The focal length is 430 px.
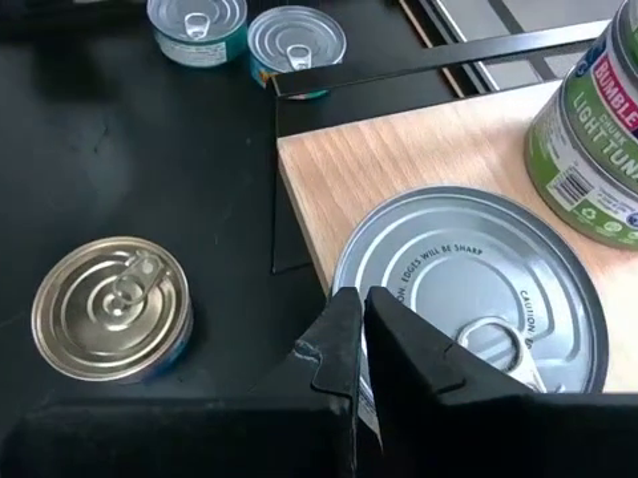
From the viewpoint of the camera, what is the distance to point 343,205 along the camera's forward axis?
179 mm

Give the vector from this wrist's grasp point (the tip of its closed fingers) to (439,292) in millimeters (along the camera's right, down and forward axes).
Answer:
(28, 1, 35)

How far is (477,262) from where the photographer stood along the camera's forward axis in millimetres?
151

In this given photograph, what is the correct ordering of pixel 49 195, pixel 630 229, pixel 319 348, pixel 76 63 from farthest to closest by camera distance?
pixel 76 63
pixel 49 195
pixel 630 229
pixel 319 348

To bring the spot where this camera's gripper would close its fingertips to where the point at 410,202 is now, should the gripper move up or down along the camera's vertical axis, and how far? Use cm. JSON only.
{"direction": "up", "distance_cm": 3.1}

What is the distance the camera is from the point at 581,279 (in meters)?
0.15

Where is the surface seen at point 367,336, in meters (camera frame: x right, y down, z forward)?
(0.011, 0.021, 0.094)

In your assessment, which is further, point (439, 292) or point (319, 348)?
point (439, 292)

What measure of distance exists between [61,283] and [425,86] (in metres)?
0.35

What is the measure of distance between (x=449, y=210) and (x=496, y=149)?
0.206 feet

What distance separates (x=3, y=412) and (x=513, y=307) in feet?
0.96

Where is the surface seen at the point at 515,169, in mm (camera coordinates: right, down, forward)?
(91, -32, 197)

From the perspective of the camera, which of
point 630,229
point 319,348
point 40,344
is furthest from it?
point 40,344

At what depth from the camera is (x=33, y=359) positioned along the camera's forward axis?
276 mm

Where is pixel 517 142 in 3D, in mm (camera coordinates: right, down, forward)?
(95, -46, 204)

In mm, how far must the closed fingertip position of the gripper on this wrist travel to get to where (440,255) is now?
53

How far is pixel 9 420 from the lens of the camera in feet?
0.85

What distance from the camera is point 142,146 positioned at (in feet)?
1.16

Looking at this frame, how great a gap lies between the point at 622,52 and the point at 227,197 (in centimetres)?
26.7

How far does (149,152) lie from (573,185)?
30.4 centimetres

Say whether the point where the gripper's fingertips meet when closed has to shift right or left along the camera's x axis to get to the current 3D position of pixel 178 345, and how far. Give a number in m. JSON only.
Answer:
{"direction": "left", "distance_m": 0.098}

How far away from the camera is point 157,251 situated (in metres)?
0.27

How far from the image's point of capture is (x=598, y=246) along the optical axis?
18.3 cm

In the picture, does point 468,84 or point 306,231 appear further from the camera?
point 468,84

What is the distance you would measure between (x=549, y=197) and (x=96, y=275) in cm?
24.9

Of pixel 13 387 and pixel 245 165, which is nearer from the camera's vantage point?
pixel 13 387

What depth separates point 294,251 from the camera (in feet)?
1.07
